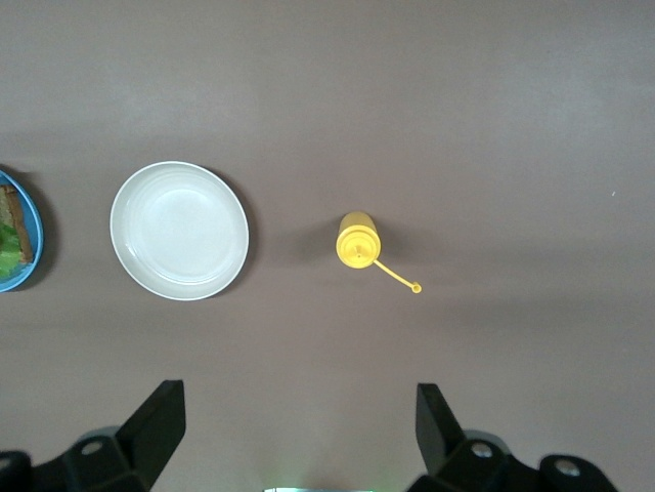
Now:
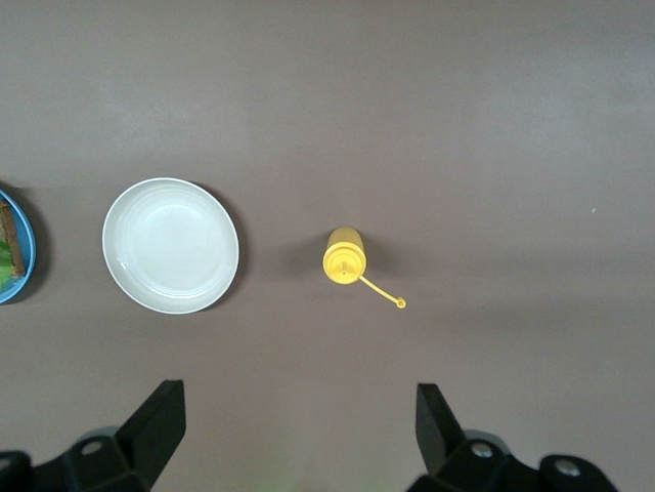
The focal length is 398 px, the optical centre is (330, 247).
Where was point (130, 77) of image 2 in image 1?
[137, 57]
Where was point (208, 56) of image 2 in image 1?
[216, 35]
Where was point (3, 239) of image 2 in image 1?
[10, 224]
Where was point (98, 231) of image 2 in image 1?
[106, 216]
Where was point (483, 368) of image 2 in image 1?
[497, 355]
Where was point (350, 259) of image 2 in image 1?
[364, 242]
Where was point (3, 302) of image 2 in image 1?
[11, 289]
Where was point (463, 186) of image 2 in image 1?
[478, 168]
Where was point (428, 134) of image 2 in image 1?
[443, 115]
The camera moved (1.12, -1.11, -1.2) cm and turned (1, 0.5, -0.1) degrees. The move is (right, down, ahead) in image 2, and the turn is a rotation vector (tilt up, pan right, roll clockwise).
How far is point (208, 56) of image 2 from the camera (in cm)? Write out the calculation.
In image 1: (216, 35)
Lens distortion: small
With the camera's turn undone = (216, 35) rotated by (-1, -0.5, 0.1) degrees = (214, 43)
Disparity in y = 43 - 56 = -13 px
Pixels from centre = 43 - 247 = -204 px
Depth = (focal length · move down - pixels from centre · move ahead) / disparity = (398 · (-1.11) - (-204) · (-1.2)) / (-13) = (-441.78 - 244.8) / (-13) = -686.58 / (-13) = 52.8 cm
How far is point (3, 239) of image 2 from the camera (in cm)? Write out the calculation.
In image 1: (10, 224)
Lens distortion: small
With the camera's turn undone = (10, 224) rotated by (-1, -0.5, 0.1) degrees = (5, 230)
Disparity in y = 230 - 239 = -9 px, too small to triangulate
Depth by eye ≈ 57.7 cm
